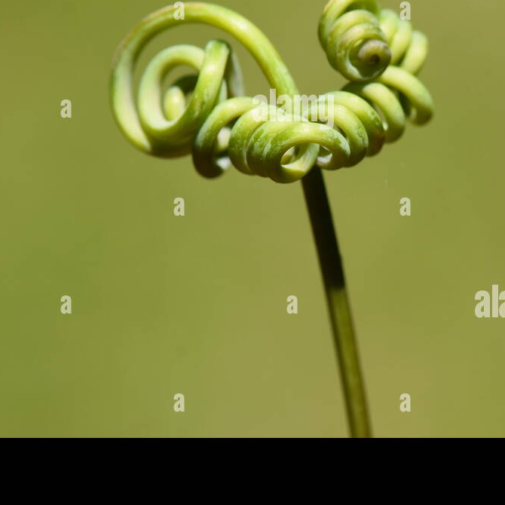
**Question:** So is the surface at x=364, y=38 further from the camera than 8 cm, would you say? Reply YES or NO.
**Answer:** YES

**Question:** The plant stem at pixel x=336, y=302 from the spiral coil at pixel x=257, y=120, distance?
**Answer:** 1.6 cm

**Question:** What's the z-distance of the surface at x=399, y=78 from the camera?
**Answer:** 11.7 cm

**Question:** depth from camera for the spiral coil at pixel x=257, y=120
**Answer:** 10.8 cm

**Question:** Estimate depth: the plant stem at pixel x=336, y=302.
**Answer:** 10.4 cm

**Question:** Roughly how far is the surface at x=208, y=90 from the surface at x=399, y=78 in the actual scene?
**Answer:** 1.6 cm

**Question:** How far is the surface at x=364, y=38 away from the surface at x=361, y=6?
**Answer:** 0.7 cm

